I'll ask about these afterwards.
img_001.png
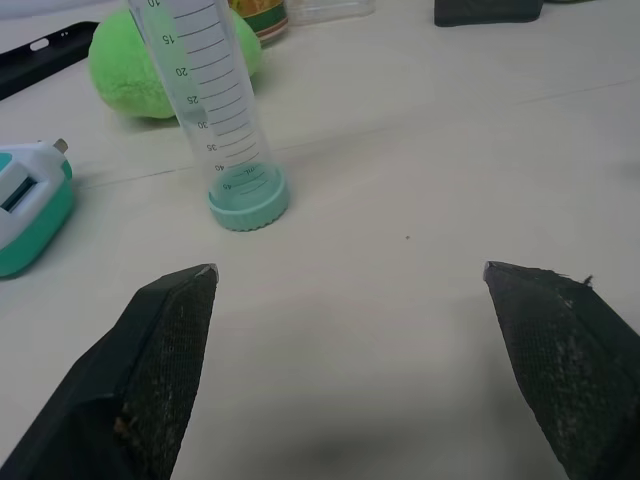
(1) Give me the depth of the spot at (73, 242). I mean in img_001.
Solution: Approximately 19.4 cm
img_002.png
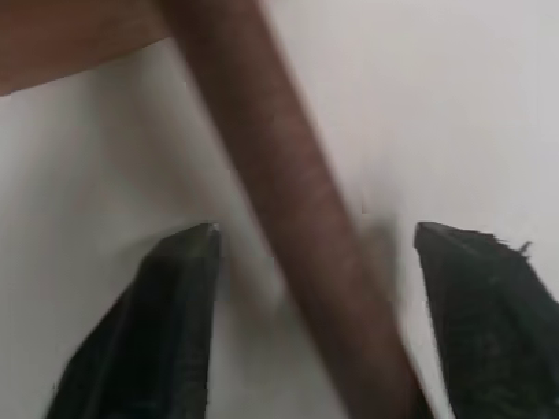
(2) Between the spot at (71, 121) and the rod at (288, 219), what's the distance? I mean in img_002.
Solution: Approximately 5.2 cm
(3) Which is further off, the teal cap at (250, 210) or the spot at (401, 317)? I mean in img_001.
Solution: The teal cap at (250, 210)
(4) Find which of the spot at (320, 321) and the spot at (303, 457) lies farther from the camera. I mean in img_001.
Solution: The spot at (320, 321)
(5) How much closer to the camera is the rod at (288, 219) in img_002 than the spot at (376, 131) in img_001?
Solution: 13.9 cm
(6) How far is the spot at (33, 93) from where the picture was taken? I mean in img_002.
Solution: Approximately 10.3 cm
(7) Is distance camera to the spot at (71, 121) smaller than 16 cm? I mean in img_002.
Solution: Yes
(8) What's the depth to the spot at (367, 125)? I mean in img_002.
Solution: Approximately 11.4 cm
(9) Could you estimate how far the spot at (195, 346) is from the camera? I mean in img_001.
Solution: Approximately 8.3 cm
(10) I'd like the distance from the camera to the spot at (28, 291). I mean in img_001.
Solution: Approximately 17.6 cm
